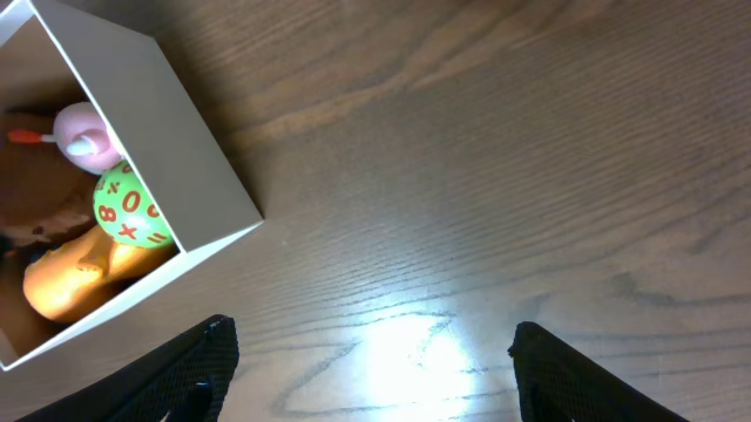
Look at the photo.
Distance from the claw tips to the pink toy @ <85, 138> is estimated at 11.8in.
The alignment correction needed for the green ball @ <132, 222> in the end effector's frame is 6.0in to the left and 1.4in down.
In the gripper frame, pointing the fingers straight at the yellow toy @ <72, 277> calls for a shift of 9.1in to the left and 3.8in down.
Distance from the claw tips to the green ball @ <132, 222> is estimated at 8.3in.
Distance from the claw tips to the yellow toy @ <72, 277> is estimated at 11.9in.
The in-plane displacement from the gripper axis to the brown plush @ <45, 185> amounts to 10.2in to the left and 1.4in down.
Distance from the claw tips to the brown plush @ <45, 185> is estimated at 13.1in.
